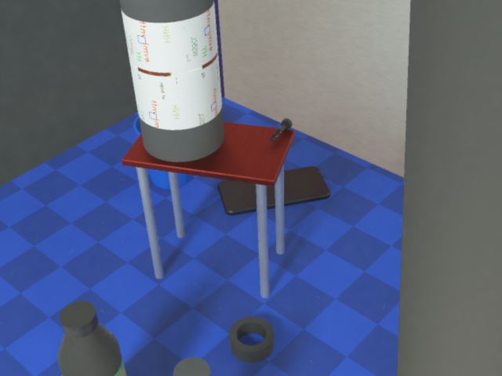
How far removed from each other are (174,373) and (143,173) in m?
0.248

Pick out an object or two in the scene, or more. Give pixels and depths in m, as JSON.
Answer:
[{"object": "bolt", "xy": [285, 126], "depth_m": 0.749}, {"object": "phone", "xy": [295, 191], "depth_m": 0.944}]

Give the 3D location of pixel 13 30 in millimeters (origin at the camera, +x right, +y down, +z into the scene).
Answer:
(-381, -253, 1110)

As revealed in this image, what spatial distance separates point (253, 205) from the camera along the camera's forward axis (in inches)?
36.36

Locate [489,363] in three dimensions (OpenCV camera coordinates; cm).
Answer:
(9.1, 6.7, 26.2)

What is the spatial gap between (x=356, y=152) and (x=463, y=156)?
7.794ft

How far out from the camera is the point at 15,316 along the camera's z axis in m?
0.795

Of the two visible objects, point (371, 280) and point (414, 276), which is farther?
point (371, 280)

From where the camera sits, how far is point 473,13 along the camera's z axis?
184 millimetres

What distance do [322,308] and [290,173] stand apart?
247 millimetres

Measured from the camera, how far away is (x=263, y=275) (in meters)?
0.780

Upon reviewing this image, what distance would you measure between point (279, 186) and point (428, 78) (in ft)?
1.918

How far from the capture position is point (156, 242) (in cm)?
79.9

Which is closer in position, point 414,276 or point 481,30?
point 481,30

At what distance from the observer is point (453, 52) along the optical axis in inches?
7.69

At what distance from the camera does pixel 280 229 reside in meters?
0.834

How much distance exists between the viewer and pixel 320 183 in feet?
3.134

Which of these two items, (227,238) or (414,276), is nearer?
(414,276)
